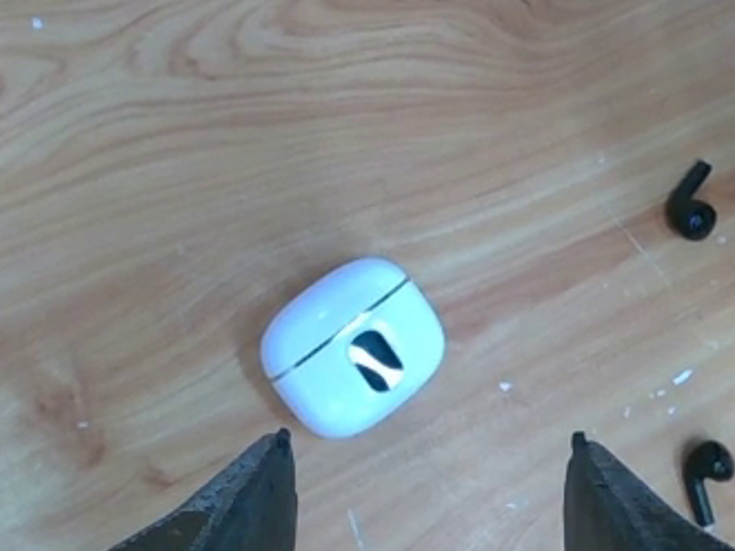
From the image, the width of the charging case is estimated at 5.2 cm.
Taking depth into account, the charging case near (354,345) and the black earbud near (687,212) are 13.8 cm apart.
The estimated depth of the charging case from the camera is 28.5 cm.
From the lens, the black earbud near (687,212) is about 34.5 cm away.
